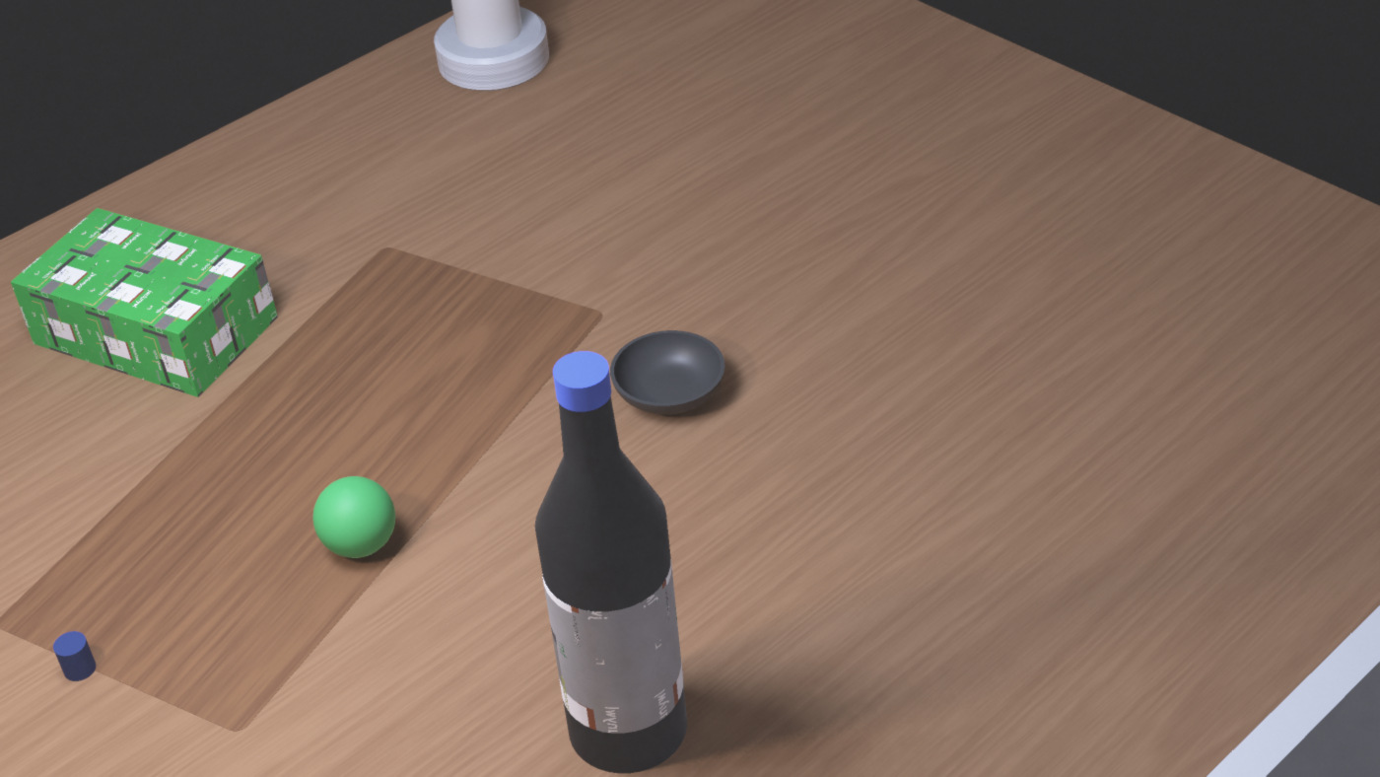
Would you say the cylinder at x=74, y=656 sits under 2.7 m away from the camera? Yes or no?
yes
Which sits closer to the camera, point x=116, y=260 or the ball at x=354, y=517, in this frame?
the ball at x=354, y=517
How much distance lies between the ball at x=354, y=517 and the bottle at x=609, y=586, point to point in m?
0.29 m
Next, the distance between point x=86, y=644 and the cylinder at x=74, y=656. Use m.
0.01 m
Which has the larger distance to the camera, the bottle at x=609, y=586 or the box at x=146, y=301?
the box
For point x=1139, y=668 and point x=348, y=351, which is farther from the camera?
point x=348, y=351
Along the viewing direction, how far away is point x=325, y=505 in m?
1.34 m
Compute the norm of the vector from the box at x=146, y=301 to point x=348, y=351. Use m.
0.16 m
